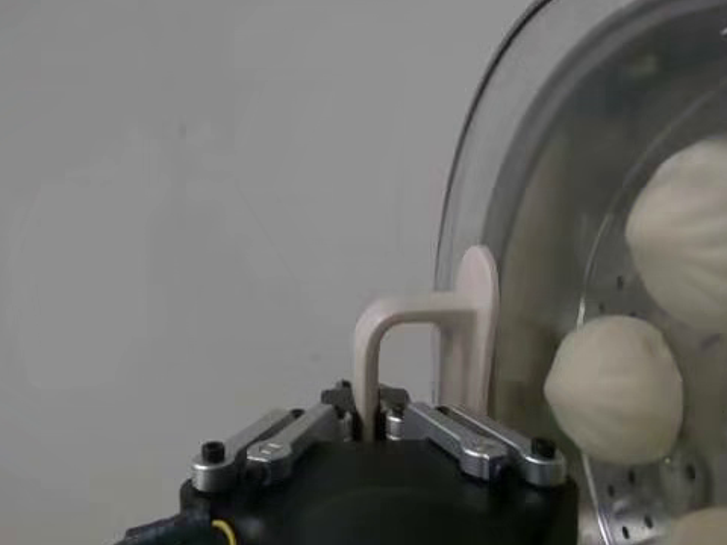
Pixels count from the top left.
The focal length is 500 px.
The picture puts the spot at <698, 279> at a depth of 191 millimeters.
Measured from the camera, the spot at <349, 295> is 514 millimeters away.
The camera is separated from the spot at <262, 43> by 478 millimeters.
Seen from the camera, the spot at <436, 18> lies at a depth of 489 millimeters.
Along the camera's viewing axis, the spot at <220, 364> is 510 millimeters out.
